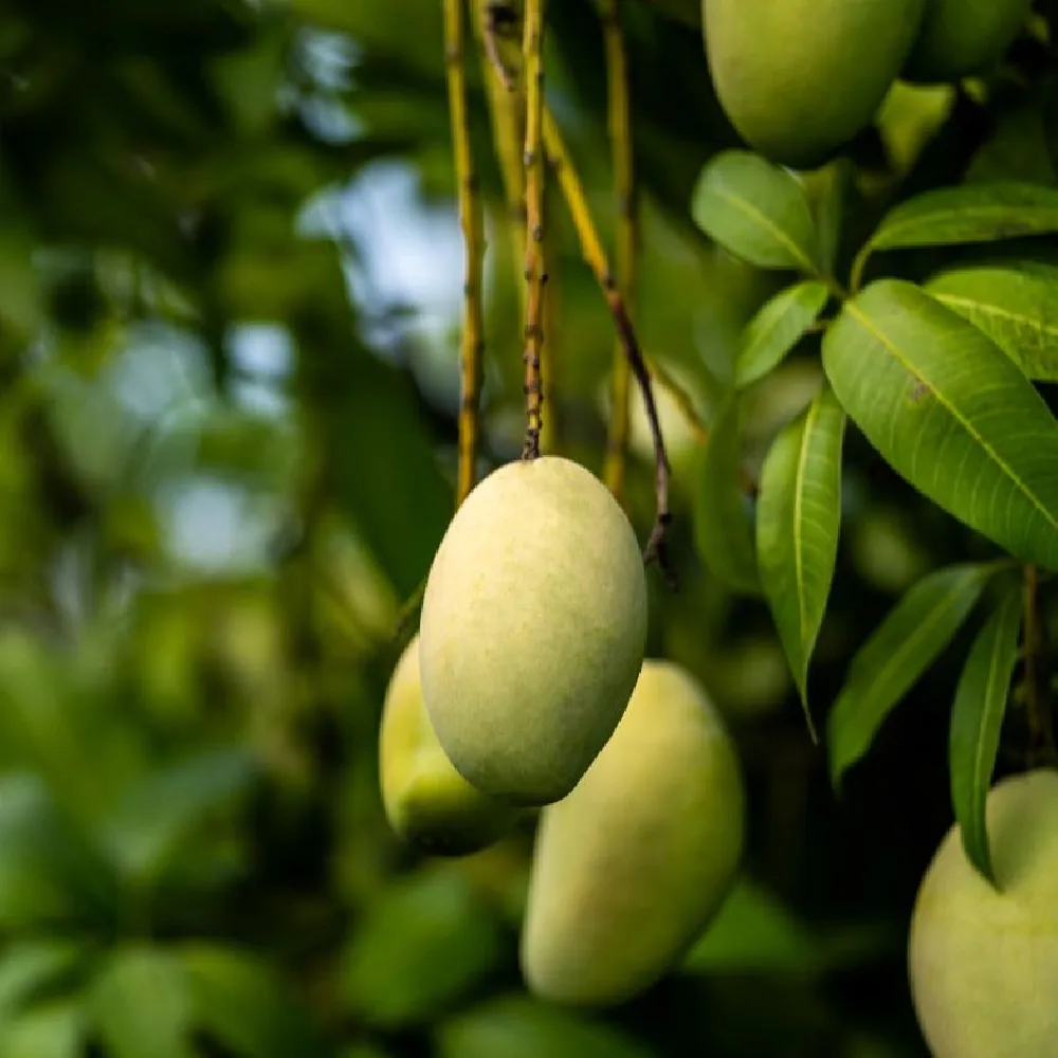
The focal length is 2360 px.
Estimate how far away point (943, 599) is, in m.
0.824
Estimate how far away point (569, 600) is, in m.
0.674
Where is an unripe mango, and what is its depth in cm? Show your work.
Pixel: (533, 627)
Opposite edges: (511, 802), (552, 456)
Span in pixels = √((552 − 511)² + (802 − 456)²) = 348 px
True span ≈ 10.0 cm
Depth = focal length × true span / span in pixels = 2360 × 10.0 / 348 = 67.8 cm
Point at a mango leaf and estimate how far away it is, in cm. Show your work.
Pixel: (801, 530)
Opposite edges: (814, 736), (823, 387)
Span in pixels = √((823 − 814)² + (736 − 387)²) = 349 px
True span ≈ 11.1 cm
Depth = focal length × true span / span in pixels = 2360 × 11.1 / 349 = 75.1 cm
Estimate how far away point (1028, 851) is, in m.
0.755
